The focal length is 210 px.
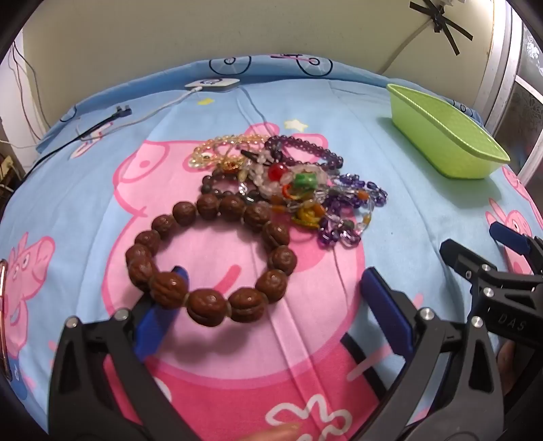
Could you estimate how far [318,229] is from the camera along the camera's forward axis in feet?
0.418

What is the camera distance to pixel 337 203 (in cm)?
13.7

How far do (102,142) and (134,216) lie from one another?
190mm

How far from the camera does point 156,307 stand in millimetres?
74

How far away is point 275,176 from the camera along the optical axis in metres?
0.136

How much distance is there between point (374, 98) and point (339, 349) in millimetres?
375

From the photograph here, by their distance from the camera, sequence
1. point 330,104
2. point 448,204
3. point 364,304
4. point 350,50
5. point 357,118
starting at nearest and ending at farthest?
point 364,304 → point 448,204 → point 357,118 → point 330,104 → point 350,50

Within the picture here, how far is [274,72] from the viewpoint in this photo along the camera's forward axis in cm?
31.3

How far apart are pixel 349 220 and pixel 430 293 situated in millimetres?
76

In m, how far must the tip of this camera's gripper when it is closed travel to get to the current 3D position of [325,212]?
0.050

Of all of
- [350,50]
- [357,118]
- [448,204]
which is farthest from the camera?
[350,50]

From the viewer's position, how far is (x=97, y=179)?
0.161 m

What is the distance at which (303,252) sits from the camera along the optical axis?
121 millimetres

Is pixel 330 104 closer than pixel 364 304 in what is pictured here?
No

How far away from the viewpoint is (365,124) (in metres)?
0.229

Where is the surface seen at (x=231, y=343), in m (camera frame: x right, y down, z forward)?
(-0.021, 0.064, 0.089)

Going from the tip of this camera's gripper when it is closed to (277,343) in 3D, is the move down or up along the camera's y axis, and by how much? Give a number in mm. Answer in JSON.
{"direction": "down", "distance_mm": 28}

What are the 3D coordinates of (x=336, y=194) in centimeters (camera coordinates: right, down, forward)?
(4.2, -1.4, 13.6)

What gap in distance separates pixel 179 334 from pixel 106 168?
19.7 cm

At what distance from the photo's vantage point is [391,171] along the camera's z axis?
0.171m

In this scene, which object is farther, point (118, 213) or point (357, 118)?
point (357, 118)

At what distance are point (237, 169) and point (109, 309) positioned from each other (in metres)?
0.133

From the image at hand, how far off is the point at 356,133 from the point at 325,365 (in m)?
0.222

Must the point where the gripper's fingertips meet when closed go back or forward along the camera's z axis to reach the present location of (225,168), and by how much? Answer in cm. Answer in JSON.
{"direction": "forward", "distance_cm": 1.9}

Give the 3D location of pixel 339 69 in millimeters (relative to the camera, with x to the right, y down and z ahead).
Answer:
(119, -269, 304)

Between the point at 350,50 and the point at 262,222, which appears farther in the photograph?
the point at 350,50

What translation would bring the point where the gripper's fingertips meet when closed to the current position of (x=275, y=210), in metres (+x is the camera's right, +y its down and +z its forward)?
(0.001, -0.038, 0.002)
